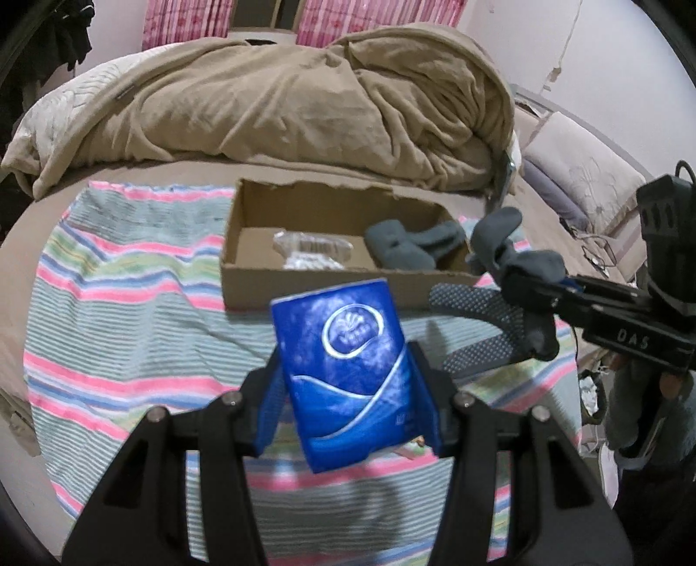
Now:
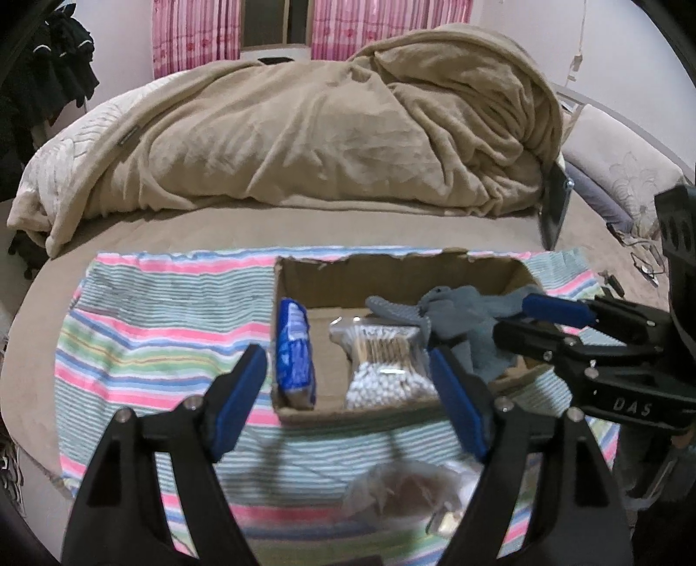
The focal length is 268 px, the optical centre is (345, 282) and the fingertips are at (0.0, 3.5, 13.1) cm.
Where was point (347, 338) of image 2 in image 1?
[286, 244]
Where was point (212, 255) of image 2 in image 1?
[185, 188]
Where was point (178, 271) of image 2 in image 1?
[156, 198]
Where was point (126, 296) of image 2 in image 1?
[109, 216]
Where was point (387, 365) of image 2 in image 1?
[314, 255]
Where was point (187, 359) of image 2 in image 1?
[155, 261]
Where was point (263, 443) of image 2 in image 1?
[208, 321]
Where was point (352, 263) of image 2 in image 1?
[297, 188]
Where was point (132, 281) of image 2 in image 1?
[116, 204]
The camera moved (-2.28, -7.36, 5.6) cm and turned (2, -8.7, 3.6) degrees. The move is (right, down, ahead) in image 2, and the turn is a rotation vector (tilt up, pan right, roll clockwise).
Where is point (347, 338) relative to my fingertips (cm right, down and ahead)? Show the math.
Match in image 1: (286, 244)
Lens distortion: small
Corrected for the turn = (286, 244) rotated by (-2, 8.7, -3.6) degrees = (326, 257)
Parallax in y = 257 - 338 = -81 px
Pixels from centre = 257 - 282 = -25 px
Depth = (focal length × move down - pixels from centre × move ahead) / parallax = (268 × (-7.36) - (-25) × 5.6) / (-81) = (-1972.48 - (-140)) / (-81) = -1832.48 / (-81) = 22.6 cm
Right of the camera ≈ 0.2 cm
Down from the camera ≈ 4.9 cm
From the fingertips = (right, down, depth) - fingertips = (0.2, 4.9, 22.6) - (0.0, 3.5, 13.1) = (0.2, 1.4, 9.5) cm
Between the fingers? no
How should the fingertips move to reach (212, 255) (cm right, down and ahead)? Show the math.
Match in image 1: (185, 188)
Lens distortion: too large to triangulate
Depth ≈ 28.2 cm
Right of the camera ≈ -15.6 cm
Down from the camera ≈ -3.1 cm
From the fingertips = (right, down, depth) - fingertips = (-15.6, -3.1, 28.2) - (0.0, 3.5, 13.1) = (-15.6, -6.6, 15.1) cm
Between the fingers? no
